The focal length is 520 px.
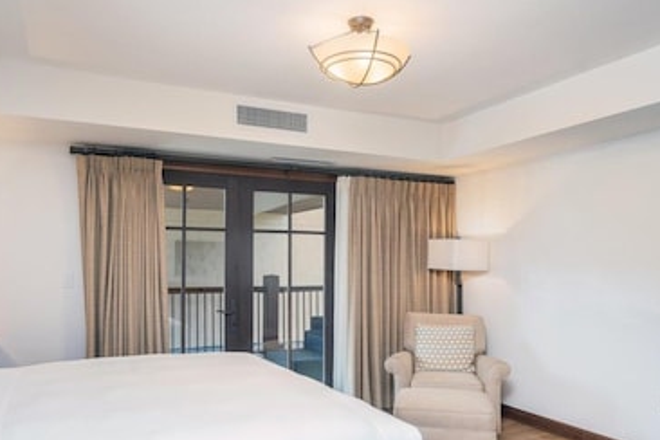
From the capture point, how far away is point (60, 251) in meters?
3.73

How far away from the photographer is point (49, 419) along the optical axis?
1.83 metres

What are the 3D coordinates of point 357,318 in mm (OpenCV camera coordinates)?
(242, 884, 4608)

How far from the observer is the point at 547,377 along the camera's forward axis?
420cm

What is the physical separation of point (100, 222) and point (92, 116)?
2.67ft

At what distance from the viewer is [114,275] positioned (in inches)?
145

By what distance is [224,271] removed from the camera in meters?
4.26

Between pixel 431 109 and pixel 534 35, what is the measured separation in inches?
53.1

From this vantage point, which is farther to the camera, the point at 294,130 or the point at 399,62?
the point at 294,130

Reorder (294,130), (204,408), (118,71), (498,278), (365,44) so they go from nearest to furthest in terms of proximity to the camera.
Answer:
(204,408) → (365,44) → (118,71) → (294,130) → (498,278)

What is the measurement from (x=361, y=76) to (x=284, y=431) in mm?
1764

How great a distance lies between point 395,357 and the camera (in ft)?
13.0

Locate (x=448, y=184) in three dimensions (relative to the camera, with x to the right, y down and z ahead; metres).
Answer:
(1.15, -0.33, 5.22)

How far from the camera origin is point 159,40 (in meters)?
2.86

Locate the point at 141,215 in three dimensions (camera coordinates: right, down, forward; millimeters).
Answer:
(-1403, -28, 3801)

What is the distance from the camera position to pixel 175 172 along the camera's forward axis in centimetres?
411

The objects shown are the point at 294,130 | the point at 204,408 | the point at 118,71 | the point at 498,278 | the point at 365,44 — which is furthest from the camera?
the point at 498,278

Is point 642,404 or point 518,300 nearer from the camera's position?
point 642,404

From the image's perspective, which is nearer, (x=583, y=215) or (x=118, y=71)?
(x=118, y=71)

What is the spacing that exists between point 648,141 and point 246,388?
3126mm

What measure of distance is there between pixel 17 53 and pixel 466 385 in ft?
11.9

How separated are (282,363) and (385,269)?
126cm

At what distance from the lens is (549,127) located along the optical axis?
3.62 metres
